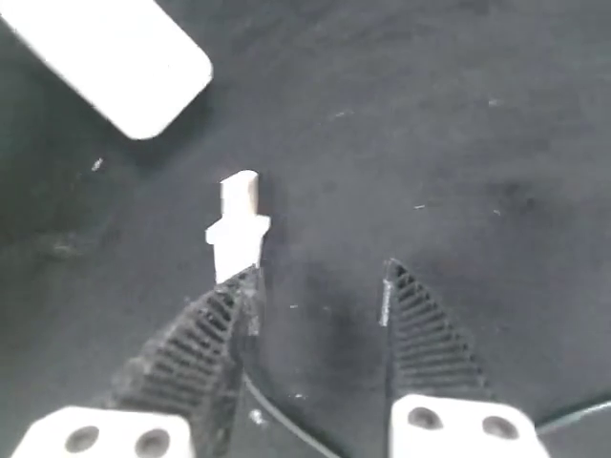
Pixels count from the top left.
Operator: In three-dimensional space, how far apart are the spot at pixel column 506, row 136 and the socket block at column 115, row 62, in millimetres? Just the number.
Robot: 124
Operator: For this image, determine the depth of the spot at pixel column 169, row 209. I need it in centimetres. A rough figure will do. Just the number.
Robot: 14
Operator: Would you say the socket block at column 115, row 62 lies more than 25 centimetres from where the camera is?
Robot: no
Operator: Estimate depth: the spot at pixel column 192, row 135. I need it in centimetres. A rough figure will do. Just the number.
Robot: 14
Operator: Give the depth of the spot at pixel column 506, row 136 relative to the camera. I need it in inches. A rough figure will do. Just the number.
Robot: 6
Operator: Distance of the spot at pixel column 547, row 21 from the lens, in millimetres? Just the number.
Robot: 138
